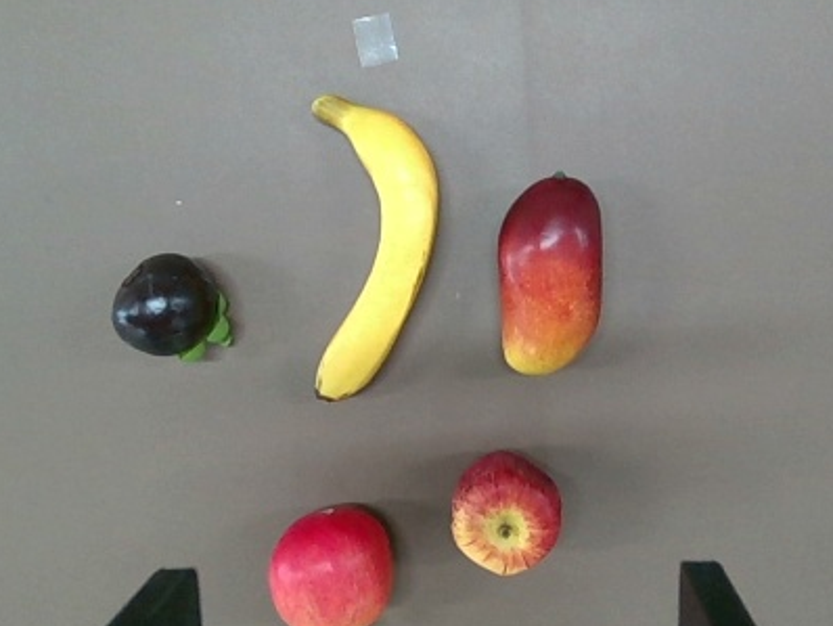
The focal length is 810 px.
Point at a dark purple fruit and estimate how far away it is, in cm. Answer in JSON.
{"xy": [166, 304], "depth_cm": 47.7}
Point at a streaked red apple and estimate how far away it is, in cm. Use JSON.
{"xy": [505, 499], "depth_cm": 48.3}
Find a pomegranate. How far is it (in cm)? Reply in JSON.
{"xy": [329, 576], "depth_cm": 48.3}
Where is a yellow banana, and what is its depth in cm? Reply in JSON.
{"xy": [390, 151], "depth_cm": 48.7}
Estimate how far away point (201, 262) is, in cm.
52.5
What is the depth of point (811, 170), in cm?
51.3
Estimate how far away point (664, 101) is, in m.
0.509
